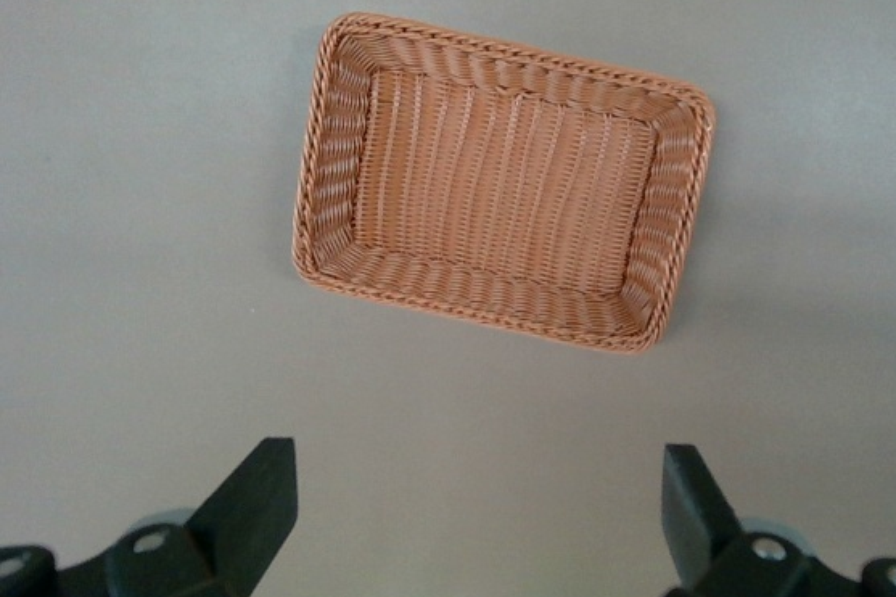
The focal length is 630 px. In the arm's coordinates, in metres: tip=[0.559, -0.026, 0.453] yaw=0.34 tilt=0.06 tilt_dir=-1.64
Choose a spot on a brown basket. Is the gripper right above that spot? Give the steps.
Brown basket: pixel (322, 195)
Going straight down, the gripper lands at: (520, 240)
Offset right in the picture: about -0.179 m
Offset up in the picture: about 0.049 m
Picture right, in the arm's axes = (cos(yaw), sin(yaw)) = (cos(0.34), sin(0.34)) = (0.943, 0.333)
Picture up, in the arm's axes = (-sin(yaw), cos(yaw)) = (-0.333, 0.943)
Move = offset right * picture right + offset up * picture up = -0.179 * (0.943, 0.333) + 0.049 * (-0.333, 0.943) = (-0.185, -0.013) m
Target = tip + move = (0.559, -0.026) + (-0.185, -0.013) = (0.374, -0.039) m
Distance to move = sqrt((-0.185)^2 + (-0.013)^2) = 0.185 m
Lined up (within 0.02 m)? 0.185 >= 0.02, so no
